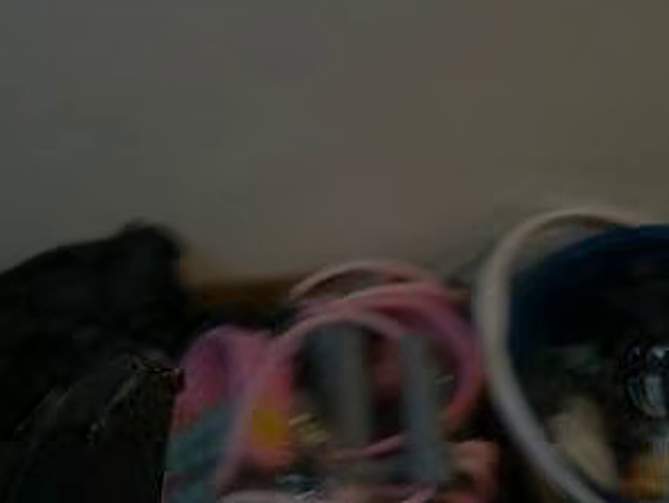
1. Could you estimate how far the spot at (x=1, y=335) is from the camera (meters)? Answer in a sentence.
Measured from the camera, the spot at (x=1, y=335) is 0.679 meters away.
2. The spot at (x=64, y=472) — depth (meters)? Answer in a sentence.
The estimated depth of the spot at (x=64, y=472) from the camera is 0.078 meters.
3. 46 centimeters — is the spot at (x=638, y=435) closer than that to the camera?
nope
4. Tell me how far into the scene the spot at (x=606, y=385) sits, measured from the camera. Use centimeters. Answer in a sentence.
The estimated depth of the spot at (x=606, y=385) from the camera is 79.5 centimeters.
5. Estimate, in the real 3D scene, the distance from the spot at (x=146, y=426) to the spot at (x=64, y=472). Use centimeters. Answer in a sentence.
Taking depth into account, the spot at (x=146, y=426) and the spot at (x=64, y=472) are 1.9 centimeters apart.
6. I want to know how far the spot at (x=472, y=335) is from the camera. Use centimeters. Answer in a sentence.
The camera is separated from the spot at (x=472, y=335) by 70.5 centimeters.
